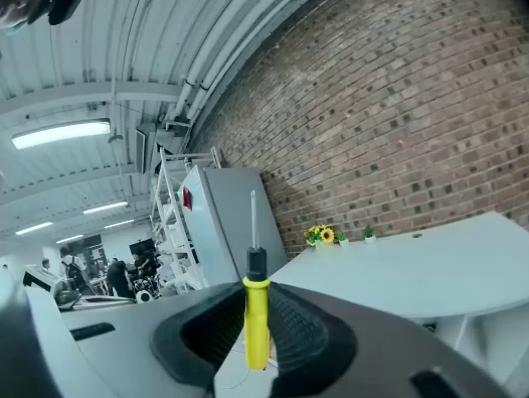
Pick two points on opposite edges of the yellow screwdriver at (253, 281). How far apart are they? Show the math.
Real size ≈ 1.8 cm
Edge pixels: (243, 281), (269, 281)
Size in pixels = 269 - 243 = 26 px
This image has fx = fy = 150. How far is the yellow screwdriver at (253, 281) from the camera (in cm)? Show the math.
Depth = focal length * real size / size in pixels = 150 * 1.8 / 26 = 10.4 cm
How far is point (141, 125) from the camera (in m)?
1.623
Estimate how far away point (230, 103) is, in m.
1.381
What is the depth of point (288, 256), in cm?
130.1
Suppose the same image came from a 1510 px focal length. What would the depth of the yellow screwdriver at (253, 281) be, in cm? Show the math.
Depth = focal length * real size / size in pixels = 1510 * 1.8 / 26 = 104.5 cm
